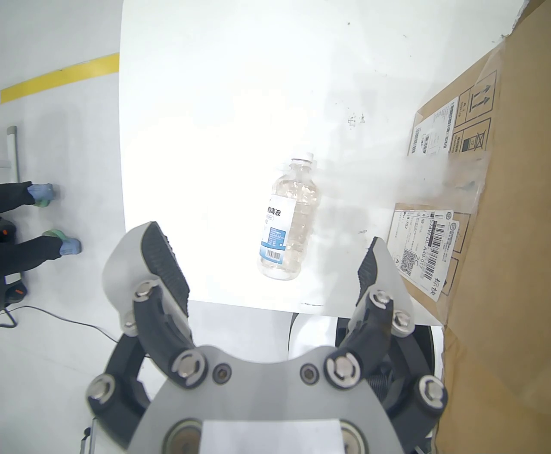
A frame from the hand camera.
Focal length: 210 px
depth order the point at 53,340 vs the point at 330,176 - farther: the point at 53,340
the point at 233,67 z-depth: 31.4 centimetres
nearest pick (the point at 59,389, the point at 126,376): the point at 126,376
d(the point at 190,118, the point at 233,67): 10.5 centimetres
